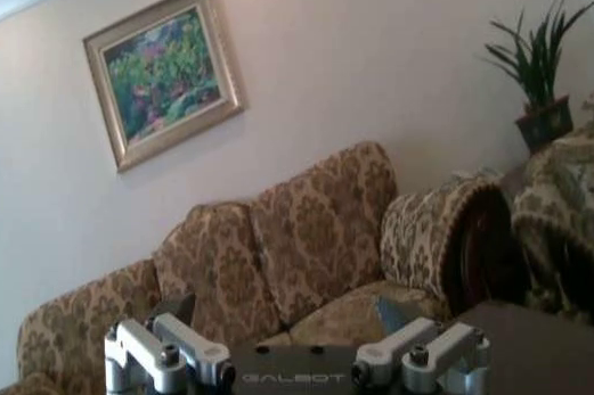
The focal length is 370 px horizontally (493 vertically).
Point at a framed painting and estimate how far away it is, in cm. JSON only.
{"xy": [165, 75], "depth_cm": 222.0}
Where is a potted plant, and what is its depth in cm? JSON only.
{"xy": [542, 75], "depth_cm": 199.4}
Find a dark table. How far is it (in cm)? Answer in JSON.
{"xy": [567, 358], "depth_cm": 57.1}
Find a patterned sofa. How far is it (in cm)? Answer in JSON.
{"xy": [270, 246], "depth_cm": 184.5}
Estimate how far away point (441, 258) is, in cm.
123.3
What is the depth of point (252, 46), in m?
2.249
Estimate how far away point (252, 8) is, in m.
2.263
